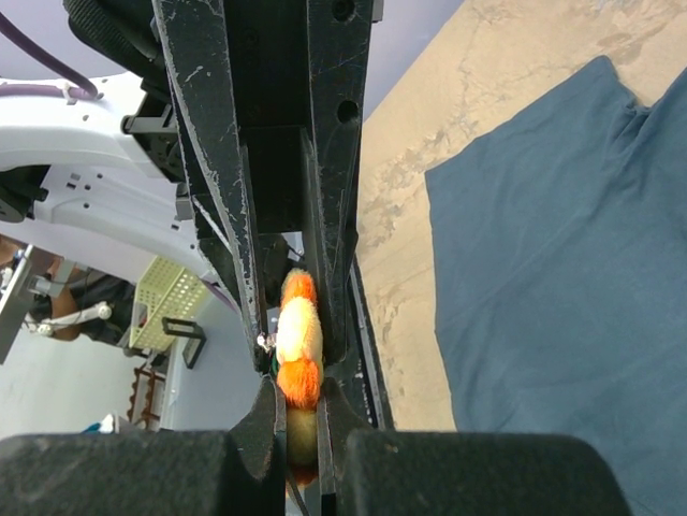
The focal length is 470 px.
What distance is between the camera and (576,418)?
11.95 inches

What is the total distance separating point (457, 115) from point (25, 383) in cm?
275.9

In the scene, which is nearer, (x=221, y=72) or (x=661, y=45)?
(x=221, y=72)

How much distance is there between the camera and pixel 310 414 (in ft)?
0.385

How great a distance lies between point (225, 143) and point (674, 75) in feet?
1.144

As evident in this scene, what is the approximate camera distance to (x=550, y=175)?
1.296 feet

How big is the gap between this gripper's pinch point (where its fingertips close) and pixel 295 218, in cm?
8.2

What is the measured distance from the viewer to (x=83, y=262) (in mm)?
1130

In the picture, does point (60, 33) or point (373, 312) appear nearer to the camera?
point (373, 312)

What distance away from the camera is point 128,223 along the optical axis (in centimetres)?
45.7

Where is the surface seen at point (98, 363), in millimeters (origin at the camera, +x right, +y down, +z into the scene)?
(-1485, 639, 2698)

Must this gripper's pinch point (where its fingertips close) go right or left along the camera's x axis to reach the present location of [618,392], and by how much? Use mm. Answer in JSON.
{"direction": "right", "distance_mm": 179}

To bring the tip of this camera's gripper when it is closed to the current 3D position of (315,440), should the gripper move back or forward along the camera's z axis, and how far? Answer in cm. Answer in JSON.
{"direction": "back", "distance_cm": 3.2}

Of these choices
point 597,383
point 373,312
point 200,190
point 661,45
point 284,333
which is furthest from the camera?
point 373,312

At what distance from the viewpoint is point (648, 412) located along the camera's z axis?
10.80 inches

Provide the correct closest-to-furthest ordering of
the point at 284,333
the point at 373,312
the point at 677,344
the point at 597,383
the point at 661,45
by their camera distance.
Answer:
the point at 284,333, the point at 677,344, the point at 597,383, the point at 661,45, the point at 373,312

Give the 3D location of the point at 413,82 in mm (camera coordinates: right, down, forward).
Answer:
(95, -241, 649)

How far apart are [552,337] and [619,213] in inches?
3.81

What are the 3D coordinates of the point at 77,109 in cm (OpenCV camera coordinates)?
(-19.0, -10.6, 32.0)

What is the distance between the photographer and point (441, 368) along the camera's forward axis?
41.0cm

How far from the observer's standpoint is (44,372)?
247.6cm

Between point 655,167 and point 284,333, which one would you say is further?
point 655,167

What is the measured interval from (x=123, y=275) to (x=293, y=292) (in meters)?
1.159

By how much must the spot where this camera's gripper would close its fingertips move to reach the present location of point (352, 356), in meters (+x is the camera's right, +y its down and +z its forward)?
(0.022, 0.071, 0.371)

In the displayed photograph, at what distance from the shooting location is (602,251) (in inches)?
13.15

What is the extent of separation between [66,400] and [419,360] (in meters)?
2.701

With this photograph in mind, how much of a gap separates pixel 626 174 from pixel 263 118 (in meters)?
0.275
